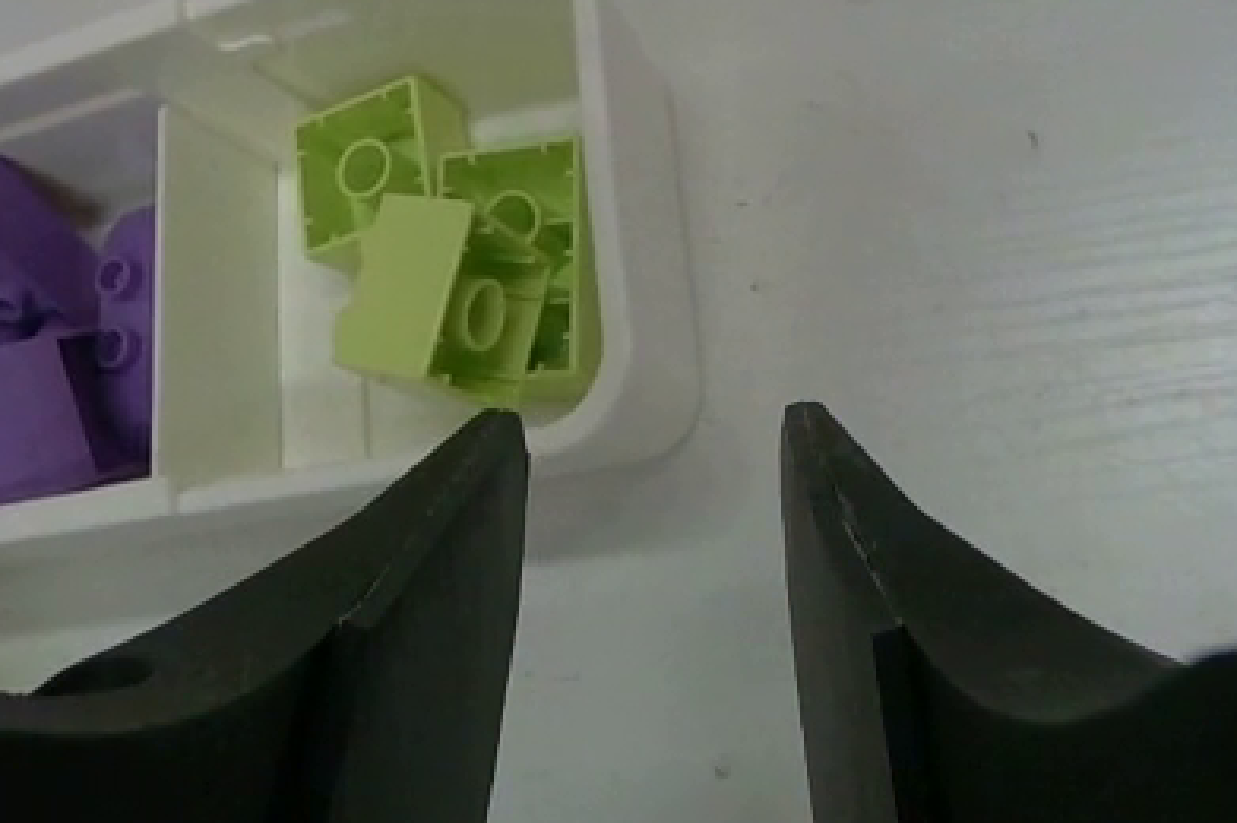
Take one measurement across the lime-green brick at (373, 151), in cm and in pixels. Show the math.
Real span ~ 3.9 cm
Endpoints: (304, 218), (438, 89)
Span in pixels = sqrt((438 - 304)**2 + (218 - 89)**2) = 186 px
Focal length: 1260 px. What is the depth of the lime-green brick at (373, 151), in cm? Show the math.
Depth = focal length * real span / span in pixels = 1260 * 3.9 / 186 = 26.4 cm
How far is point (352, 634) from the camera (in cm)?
8.2
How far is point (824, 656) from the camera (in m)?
0.101
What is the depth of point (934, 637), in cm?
7.9
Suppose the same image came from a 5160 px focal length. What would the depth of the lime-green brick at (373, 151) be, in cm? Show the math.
Depth = focal length * real span / span in pixels = 5160 * 3.9 / 186 = 108.2 cm
